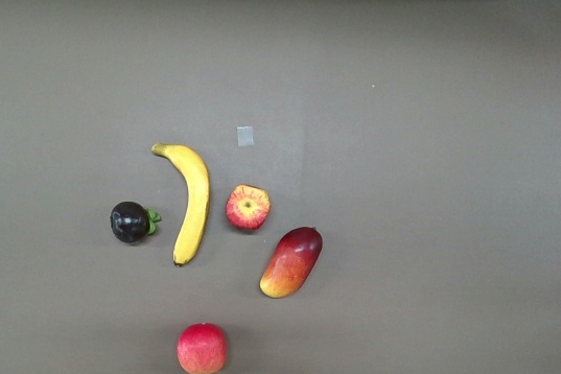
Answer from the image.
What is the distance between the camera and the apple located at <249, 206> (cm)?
58.2 cm.
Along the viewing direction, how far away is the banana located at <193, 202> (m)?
0.607 m.
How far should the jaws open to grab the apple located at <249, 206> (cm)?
6.3 cm.
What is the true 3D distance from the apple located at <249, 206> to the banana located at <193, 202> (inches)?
3.4 in.
